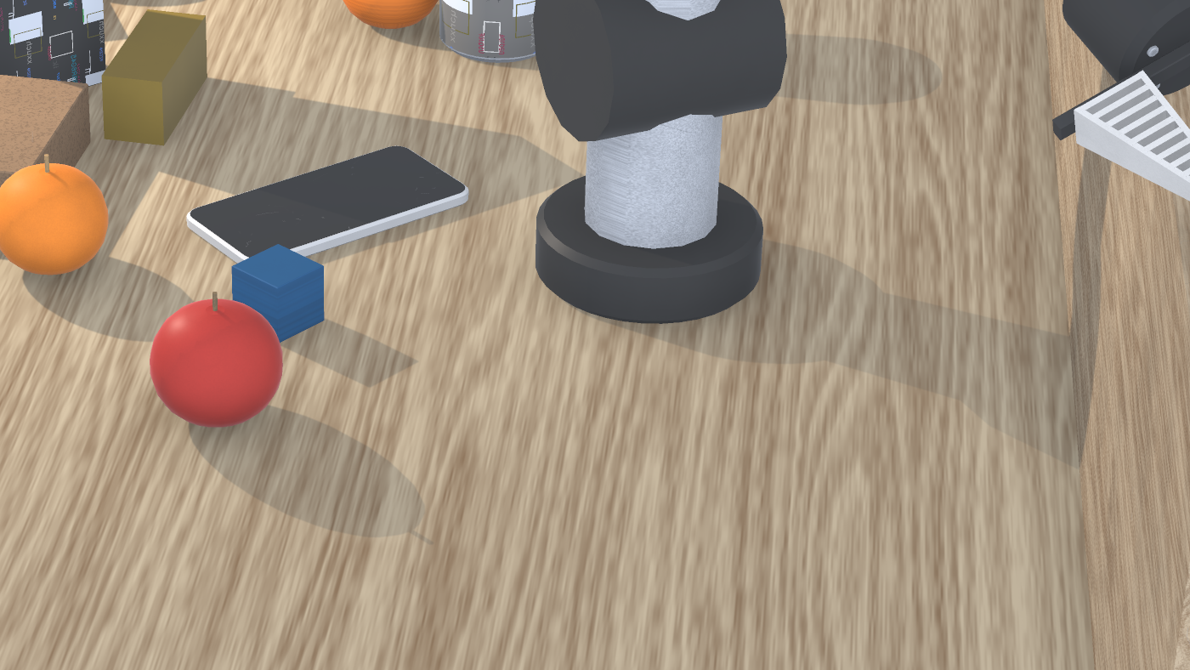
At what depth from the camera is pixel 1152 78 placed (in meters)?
1.390

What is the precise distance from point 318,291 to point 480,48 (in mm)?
343

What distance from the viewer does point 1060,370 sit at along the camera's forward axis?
1845 mm

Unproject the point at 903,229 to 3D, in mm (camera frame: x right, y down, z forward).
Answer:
(180, -61, 1978)

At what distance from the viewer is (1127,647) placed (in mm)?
1469

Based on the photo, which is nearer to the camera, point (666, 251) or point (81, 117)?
point (666, 251)

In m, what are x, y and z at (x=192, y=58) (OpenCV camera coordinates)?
(-0.247, -0.170, 2.080)

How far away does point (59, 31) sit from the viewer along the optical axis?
2.071 m

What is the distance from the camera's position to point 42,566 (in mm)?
1648

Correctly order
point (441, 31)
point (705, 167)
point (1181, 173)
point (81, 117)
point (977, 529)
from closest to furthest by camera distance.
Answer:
point (1181, 173)
point (977, 529)
point (705, 167)
point (81, 117)
point (441, 31)

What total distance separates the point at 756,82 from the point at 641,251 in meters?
0.114

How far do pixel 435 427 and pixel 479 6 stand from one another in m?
0.440

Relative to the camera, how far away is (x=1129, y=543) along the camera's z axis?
1.492m

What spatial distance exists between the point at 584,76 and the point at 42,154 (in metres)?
0.333

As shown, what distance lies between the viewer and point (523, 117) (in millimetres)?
2087

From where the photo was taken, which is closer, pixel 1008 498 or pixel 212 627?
pixel 212 627

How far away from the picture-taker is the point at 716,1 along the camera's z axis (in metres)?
1.813

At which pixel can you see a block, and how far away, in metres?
(281, 289), 1.825 metres
